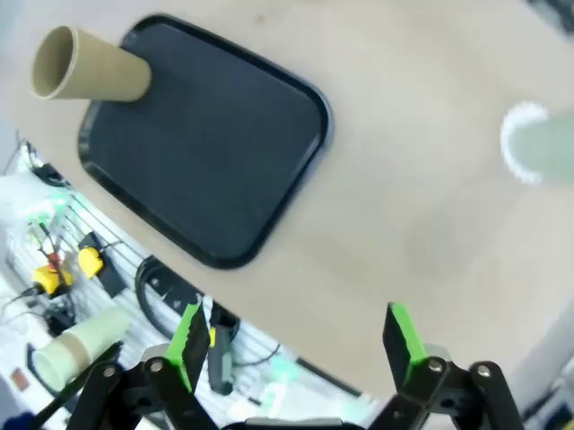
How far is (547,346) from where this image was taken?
42.1cm

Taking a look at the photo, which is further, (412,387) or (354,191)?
(354,191)

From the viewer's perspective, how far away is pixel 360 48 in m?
0.339

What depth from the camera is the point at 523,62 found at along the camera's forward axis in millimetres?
299

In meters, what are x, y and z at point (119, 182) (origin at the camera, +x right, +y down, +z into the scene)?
(-0.251, -0.066, 0.434)

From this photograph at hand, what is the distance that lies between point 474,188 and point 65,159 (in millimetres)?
615

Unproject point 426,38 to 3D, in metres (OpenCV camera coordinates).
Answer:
(0.165, -0.227, 0.321)

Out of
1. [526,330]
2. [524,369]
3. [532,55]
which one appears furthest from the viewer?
[524,369]

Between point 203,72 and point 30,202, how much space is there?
524 mm

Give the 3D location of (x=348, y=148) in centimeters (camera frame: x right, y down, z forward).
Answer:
(6.9, -9.2, 36.8)

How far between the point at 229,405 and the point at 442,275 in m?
0.561

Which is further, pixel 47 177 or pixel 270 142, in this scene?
pixel 47 177

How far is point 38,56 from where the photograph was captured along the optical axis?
248 mm

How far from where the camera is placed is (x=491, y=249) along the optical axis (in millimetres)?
359

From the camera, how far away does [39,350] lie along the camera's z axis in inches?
17.12

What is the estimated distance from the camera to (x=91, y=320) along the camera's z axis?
58.2 centimetres

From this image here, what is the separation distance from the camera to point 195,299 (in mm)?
603

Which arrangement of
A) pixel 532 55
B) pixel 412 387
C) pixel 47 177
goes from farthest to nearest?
pixel 47 177, pixel 532 55, pixel 412 387

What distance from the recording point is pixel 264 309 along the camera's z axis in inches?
17.09

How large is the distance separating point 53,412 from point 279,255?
0.480 meters

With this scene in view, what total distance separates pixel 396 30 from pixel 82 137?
0.470m

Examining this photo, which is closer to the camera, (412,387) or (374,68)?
(412,387)

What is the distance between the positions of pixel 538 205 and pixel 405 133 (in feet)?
0.676
